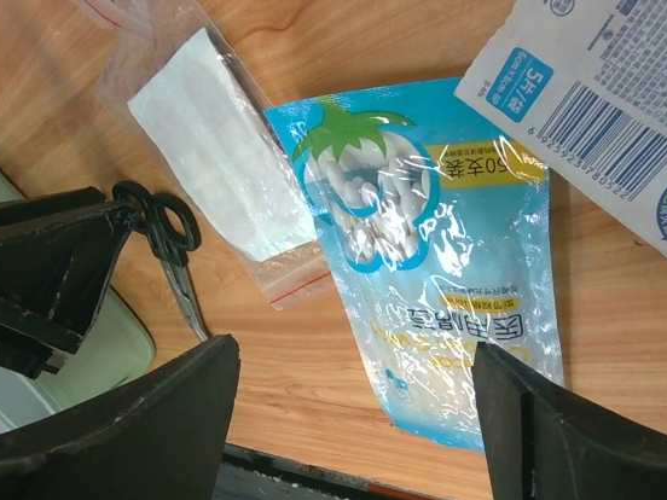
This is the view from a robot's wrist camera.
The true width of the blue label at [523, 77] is 1.1 centimetres.
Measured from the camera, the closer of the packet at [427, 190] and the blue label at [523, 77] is the blue label.
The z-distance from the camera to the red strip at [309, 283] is 23.8 centimetres.
